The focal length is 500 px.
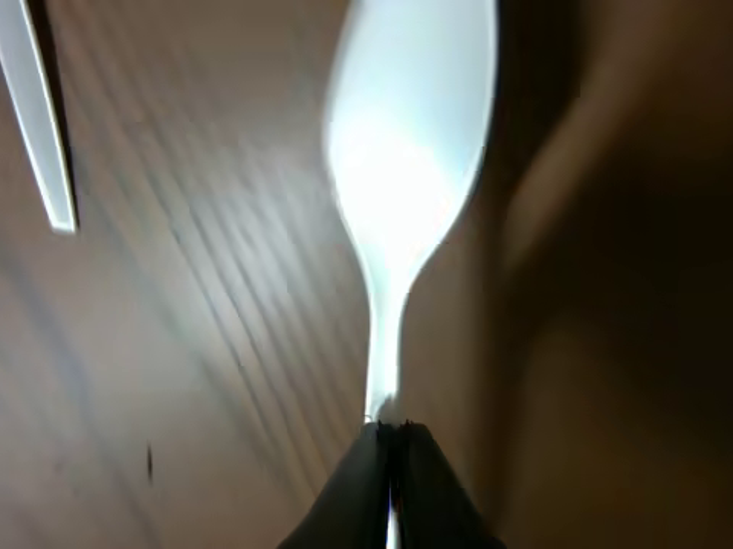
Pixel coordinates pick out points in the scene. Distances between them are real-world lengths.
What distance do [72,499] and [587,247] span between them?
203mm

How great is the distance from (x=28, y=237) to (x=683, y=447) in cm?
18.9

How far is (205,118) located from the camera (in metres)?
0.12

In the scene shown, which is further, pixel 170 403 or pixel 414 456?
pixel 170 403

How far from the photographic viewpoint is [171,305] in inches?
5.69

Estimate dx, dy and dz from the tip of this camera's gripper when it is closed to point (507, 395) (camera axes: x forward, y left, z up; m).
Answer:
(0.033, -0.034, 0.002)

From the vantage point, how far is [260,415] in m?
0.15

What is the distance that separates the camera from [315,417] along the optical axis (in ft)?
0.48

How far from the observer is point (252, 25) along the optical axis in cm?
10.9

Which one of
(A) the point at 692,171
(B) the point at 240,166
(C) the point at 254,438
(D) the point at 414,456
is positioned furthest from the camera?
(C) the point at 254,438

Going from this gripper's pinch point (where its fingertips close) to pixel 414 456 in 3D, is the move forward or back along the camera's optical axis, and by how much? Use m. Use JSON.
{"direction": "back", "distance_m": 0.019}

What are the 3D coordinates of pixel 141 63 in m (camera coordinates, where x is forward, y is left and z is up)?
(0.119, 0.053, 0.050)

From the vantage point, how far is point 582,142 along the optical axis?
0.334 ft

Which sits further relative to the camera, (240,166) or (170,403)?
(170,403)

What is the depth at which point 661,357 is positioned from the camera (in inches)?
4.50

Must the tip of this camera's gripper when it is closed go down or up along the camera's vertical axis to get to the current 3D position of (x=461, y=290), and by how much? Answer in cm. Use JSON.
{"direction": "up", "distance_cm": 3.0}

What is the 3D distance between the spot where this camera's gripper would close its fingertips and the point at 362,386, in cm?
4.3

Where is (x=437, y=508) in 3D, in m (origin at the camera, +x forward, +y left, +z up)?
(0.061, -0.009, -0.029)

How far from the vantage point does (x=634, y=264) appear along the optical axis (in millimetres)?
108

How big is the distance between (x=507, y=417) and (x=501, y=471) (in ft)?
0.06

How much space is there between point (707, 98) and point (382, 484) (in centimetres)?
9.4

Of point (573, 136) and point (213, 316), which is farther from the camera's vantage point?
point (213, 316)

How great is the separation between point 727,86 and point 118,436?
19.7 cm

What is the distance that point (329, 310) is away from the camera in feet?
0.43

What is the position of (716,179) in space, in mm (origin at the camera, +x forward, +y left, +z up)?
(98, -72, 20)

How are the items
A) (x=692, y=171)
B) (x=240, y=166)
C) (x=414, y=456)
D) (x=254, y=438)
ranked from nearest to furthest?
(x=414, y=456) < (x=692, y=171) < (x=240, y=166) < (x=254, y=438)

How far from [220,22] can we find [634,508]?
6.39 inches
